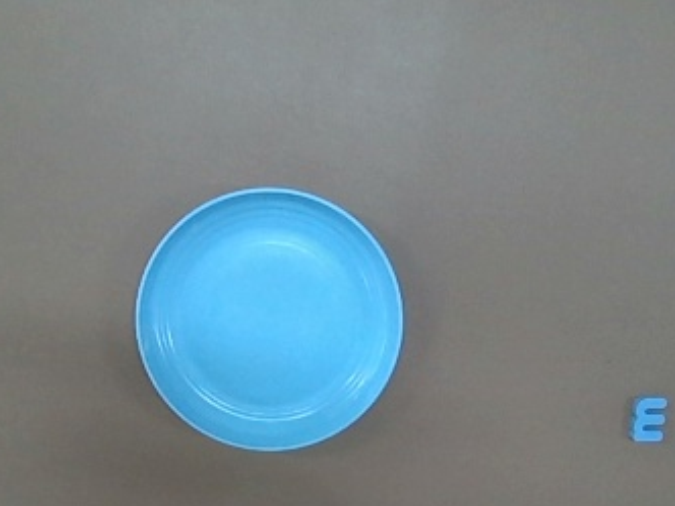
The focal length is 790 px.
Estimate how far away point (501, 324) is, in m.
0.609
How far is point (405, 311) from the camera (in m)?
0.607
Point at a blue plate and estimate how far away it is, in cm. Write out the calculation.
Pixel: (269, 305)
Opposite edges: (137, 320), (401, 320)
Apparent span = 401 − 137 = 264 px
Real span ≈ 19.6 cm
Distance from the camera = focal length × real span ÷ apparent span = 790 × 19.6 ÷ 264 = 58.7 cm
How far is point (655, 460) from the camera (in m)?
0.636
